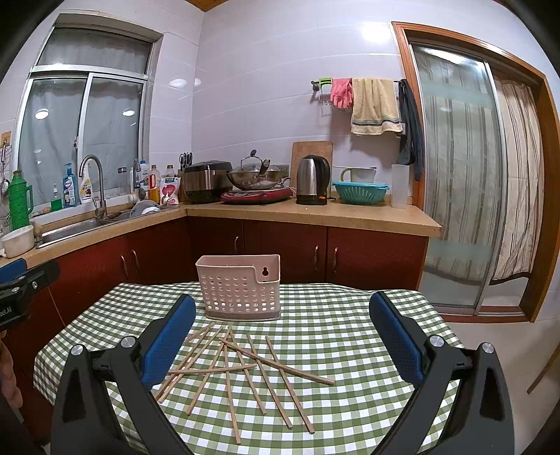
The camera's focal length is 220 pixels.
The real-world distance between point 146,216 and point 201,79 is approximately 1.465 m.
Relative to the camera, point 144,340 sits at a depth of 0.068 m.
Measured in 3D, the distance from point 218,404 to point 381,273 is 0.676 m.
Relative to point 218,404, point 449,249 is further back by 0.993 m.
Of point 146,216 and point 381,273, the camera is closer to point 381,273.
